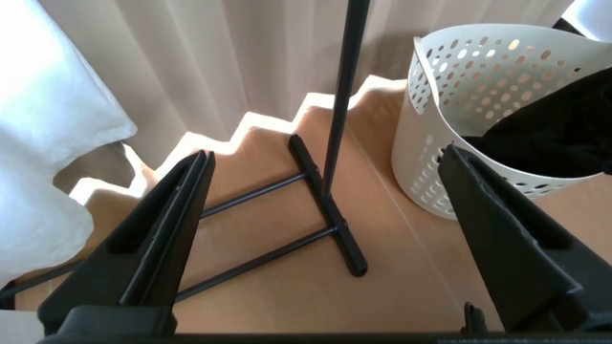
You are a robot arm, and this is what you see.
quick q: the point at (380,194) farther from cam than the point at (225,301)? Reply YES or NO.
YES.
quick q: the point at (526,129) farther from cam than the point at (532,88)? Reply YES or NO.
NO.
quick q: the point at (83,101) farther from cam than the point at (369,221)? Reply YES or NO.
NO.
